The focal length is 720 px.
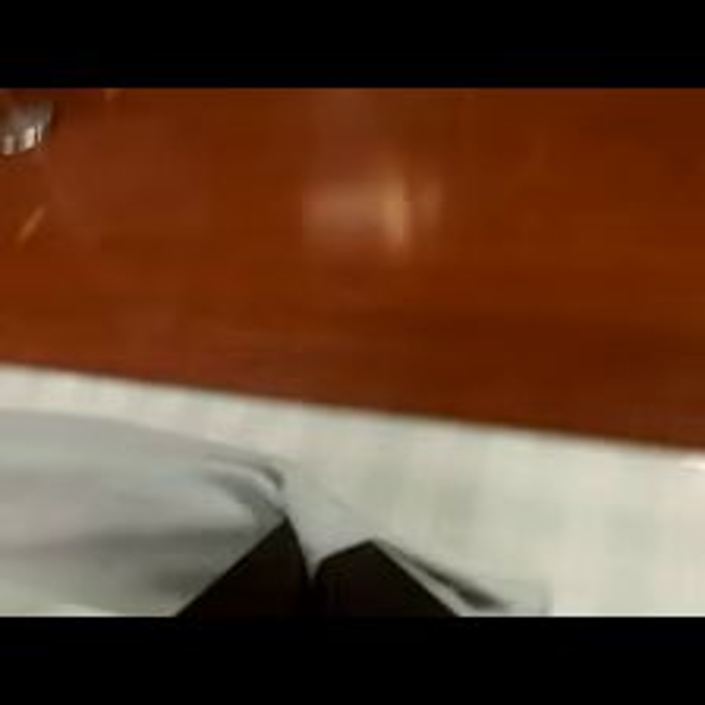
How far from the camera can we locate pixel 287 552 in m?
0.16

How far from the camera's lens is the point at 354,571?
5.98 inches

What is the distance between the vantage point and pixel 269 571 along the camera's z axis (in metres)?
0.16

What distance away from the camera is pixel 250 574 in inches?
5.89
